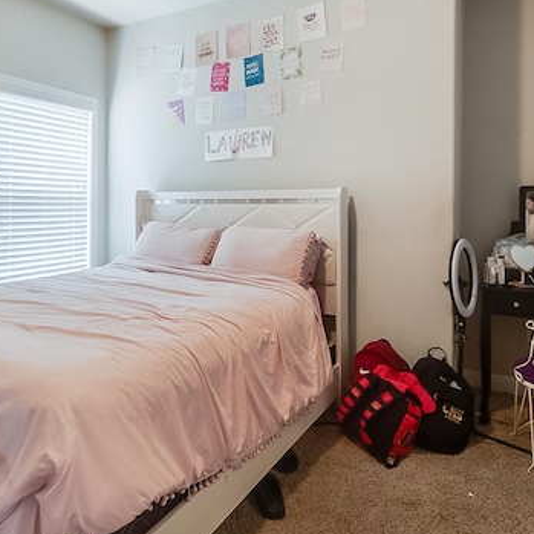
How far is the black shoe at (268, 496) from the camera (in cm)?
181.2
